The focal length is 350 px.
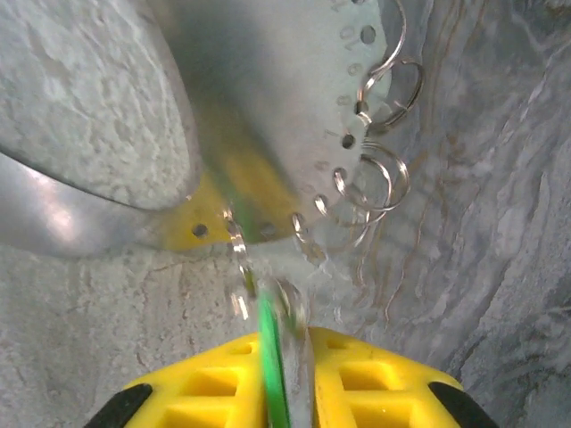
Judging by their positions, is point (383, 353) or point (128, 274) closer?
point (383, 353)

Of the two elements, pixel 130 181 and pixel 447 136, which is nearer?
pixel 130 181

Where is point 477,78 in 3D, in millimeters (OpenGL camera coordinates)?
(63, 45, -114)

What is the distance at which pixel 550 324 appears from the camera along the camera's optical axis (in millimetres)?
180

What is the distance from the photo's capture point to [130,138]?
0.290 ft

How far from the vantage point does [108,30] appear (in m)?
0.079

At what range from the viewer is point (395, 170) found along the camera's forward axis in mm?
117

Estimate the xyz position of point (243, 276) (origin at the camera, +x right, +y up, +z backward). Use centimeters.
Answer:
(-1.4, -2.0, -11.3)

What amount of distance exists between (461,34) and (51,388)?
0.167 m

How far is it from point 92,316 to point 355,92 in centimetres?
10.2

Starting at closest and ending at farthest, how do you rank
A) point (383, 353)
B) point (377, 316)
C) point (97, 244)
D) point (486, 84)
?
point (383, 353) → point (97, 244) → point (486, 84) → point (377, 316)

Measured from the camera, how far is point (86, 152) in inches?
3.40

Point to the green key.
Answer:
[270,352]

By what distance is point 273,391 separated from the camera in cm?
6.5

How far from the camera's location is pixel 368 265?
0.419 feet

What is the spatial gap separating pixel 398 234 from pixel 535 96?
2.74 inches

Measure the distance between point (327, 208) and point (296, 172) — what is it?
1.6 cm

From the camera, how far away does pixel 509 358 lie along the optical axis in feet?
0.592
